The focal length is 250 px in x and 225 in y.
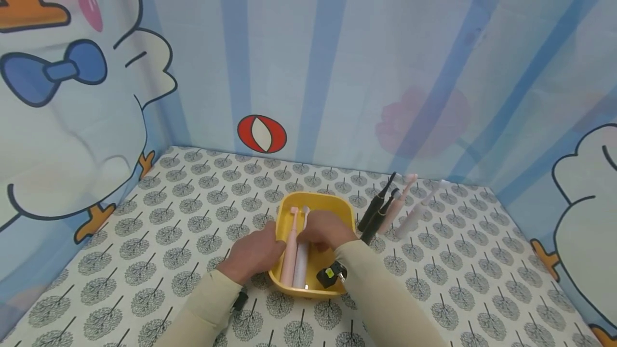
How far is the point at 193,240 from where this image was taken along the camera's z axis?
1.699ft

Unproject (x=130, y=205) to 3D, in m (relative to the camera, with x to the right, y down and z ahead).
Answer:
(-0.402, 0.079, 0.559)

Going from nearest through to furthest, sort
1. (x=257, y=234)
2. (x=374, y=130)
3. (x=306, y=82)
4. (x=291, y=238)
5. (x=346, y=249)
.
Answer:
(x=346, y=249) → (x=257, y=234) → (x=291, y=238) → (x=306, y=82) → (x=374, y=130)

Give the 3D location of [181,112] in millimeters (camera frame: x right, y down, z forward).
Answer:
(-347, -182, 673)

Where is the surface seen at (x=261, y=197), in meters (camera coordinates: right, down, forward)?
(-0.123, 0.066, 0.634)

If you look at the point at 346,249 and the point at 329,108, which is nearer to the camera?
the point at 346,249

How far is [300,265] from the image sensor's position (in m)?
0.487

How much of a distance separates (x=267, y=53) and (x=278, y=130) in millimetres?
215

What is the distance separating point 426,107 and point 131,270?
29.10 inches

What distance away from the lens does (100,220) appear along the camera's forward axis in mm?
513

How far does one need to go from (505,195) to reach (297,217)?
0.629 meters

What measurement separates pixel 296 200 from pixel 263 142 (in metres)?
0.228

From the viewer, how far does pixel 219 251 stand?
0.508 m

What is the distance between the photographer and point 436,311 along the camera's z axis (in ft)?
1.565

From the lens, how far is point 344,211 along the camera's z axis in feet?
1.893

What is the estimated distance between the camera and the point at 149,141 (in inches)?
25.16

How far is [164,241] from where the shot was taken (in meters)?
0.507

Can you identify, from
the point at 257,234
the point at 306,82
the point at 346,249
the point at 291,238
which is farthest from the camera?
the point at 306,82

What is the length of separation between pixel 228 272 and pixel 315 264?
0.191 meters

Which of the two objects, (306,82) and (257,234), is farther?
(306,82)

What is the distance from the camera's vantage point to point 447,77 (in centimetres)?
56.1

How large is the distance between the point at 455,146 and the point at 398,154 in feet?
0.501

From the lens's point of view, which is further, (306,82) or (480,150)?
(480,150)
